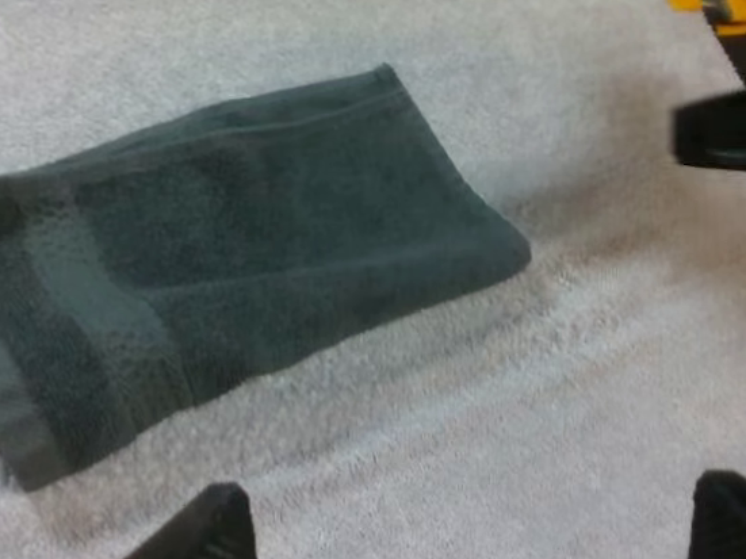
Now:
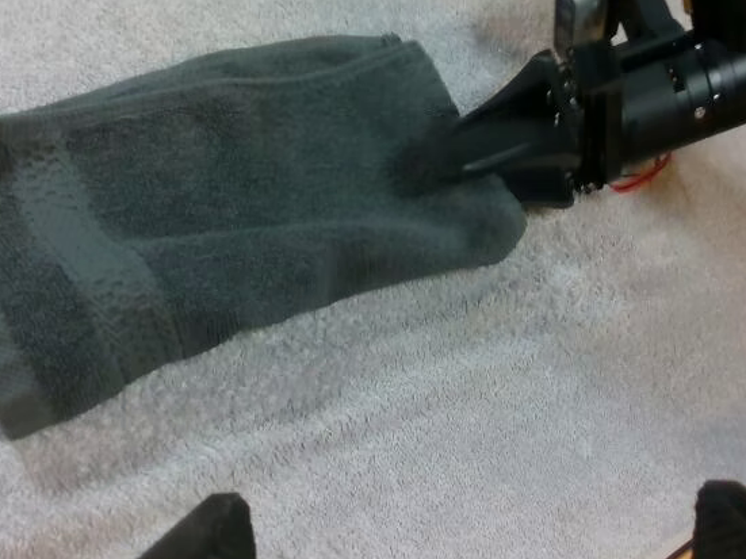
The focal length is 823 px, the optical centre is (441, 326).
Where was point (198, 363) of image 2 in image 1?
[208, 410]
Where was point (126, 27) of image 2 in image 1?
[132, 82]
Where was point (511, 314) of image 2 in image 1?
[515, 349]
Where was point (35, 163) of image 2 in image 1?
[46, 218]
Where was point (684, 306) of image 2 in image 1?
[688, 335]
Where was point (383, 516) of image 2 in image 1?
[394, 556]
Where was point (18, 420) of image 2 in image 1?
[33, 472]
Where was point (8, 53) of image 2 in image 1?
[17, 112]
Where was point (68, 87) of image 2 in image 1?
[76, 143]
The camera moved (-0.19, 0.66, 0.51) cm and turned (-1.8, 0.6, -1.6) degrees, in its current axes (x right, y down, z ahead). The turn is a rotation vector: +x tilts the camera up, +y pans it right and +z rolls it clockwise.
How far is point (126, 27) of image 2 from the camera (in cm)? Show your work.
Match in image 1: (132, 82)
Lens distortion: small
Corrected for the turn = (132, 82) rotated by (1.8, -0.6, 1.6) degrees = (126, 44)
Parallax in y = 44 - 27 = 17 px
Pixels from centre = 44 - 326 = -282 px
Depth = (focal length × move down - pixels from centre × move ahead) / parallax = (823 × 0.66 - (-282) × 0.51) / 17 = (543.18 - (-143.82)) / 17 = 687 / 17 = 40.4 cm
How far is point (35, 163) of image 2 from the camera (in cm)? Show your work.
Match in image 1: (46, 218)
Lens distortion: small
Corrected for the turn = (46, 218) rotated by (1.8, -0.6, 1.6) degrees = (37, 180)
Parallax in y = 180 - 163 = 17 px
Pixels from centre = 180 - 326 = -146 px
Depth = (focal length × move down - pixels from centre × move ahead) / parallax = (823 × 0.66 - (-146) × 0.51) / 17 = (543.18 - (-74.46)) / 17 = 617.64 / 17 = 36.3 cm
